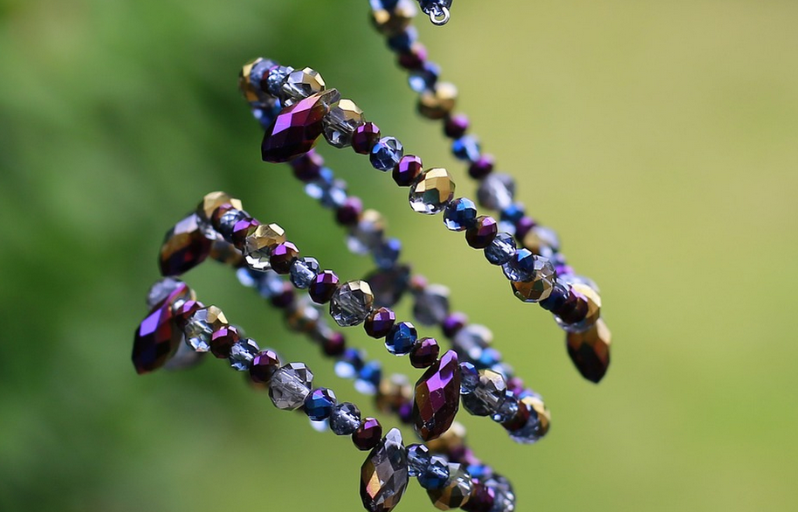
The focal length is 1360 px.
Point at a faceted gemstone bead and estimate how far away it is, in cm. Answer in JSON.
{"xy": [437, 397], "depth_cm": 17.6}
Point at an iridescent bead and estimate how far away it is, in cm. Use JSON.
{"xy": [590, 350], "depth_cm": 19.4}
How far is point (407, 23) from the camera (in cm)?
20.8
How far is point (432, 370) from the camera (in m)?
0.178
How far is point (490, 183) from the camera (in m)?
0.214
